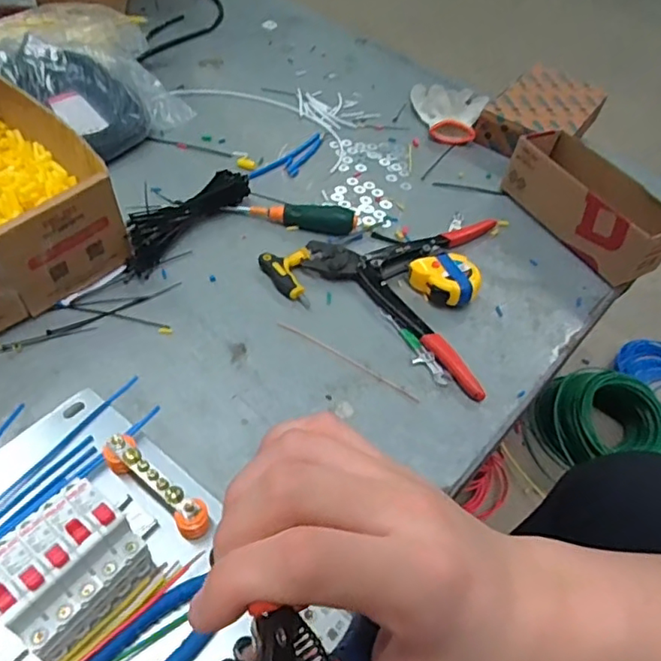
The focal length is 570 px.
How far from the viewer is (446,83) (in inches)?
41.00

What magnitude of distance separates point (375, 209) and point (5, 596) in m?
0.609

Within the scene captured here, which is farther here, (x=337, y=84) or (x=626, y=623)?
(x=337, y=84)

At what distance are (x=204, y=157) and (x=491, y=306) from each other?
0.459 meters

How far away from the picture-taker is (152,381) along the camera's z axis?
0.564m

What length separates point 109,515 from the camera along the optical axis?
389 mm

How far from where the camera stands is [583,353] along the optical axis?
129.6cm

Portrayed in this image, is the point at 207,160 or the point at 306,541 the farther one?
the point at 207,160

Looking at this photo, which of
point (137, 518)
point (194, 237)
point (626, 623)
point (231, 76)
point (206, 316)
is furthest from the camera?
point (231, 76)

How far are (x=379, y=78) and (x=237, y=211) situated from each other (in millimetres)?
484

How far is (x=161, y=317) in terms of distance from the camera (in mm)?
619

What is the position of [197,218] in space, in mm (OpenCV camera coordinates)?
(-166, -141, 720)

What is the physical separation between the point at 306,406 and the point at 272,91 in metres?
0.645

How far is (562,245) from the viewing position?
787 mm

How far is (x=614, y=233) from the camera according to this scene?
71.1 cm

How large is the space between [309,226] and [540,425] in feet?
2.138

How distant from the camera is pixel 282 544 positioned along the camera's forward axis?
0.173m

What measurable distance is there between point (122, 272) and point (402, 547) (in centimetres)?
54.8

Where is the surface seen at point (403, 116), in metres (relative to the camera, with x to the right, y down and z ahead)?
(0.123, -0.358, 0.964)

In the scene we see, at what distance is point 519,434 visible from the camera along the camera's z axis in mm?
1128

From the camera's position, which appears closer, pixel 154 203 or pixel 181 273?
pixel 181 273

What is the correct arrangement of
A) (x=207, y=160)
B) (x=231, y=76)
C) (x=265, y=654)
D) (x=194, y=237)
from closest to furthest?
1. (x=265, y=654)
2. (x=194, y=237)
3. (x=207, y=160)
4. (x=231, y=76)

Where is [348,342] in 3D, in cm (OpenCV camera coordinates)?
(1.9, 1.4, 63.1)
